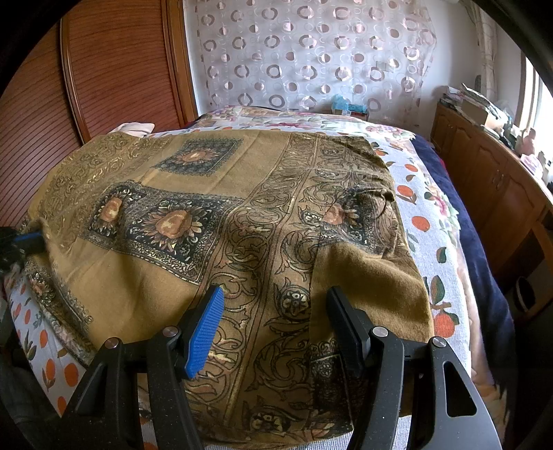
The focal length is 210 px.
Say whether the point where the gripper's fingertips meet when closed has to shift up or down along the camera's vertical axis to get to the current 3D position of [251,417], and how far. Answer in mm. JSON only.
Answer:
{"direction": "down", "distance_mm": 59}

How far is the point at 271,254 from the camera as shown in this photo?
14.1 cm

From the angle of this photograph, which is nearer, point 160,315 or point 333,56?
point 160,315

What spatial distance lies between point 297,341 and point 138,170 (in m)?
0.310

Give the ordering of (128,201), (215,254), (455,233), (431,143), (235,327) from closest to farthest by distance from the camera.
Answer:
(235,327), (215,254), (128,201), (455,233), (431,143)

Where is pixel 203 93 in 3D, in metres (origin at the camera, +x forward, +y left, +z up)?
(1.770, 0.765, 1.477)

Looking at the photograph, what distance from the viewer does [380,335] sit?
70 millimetres

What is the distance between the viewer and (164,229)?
162mm

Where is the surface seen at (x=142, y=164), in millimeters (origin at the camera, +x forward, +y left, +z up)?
(277, 212, 113)

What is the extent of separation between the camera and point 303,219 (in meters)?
0.170

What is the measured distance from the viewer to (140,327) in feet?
0.363

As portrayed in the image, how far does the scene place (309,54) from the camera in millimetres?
1324

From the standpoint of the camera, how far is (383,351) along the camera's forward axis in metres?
0.062

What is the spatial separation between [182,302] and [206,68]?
2308mm

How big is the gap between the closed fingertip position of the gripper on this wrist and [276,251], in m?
0.030

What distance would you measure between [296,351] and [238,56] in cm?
219.9

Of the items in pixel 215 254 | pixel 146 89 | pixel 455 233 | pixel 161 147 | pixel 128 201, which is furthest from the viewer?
pixel 146 89

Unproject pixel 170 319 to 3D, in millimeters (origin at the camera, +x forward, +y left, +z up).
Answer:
(115, 66, -51)

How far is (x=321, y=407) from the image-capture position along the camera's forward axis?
0.083 metres

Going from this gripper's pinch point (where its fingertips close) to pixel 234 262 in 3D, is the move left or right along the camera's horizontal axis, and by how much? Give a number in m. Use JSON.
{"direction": "left", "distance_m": 0.030}

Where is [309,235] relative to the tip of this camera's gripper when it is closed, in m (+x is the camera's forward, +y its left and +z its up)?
(0.020, -0.021, 0.037)

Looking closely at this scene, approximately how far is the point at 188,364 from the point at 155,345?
0.050ft

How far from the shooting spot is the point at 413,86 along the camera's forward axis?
123.5 centimetres

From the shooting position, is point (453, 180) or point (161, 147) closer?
point (161, 147)

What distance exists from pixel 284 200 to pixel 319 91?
190.6 cm

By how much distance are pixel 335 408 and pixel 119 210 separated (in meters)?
0.250

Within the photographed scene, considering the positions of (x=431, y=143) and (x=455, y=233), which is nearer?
(x=455, y=233)
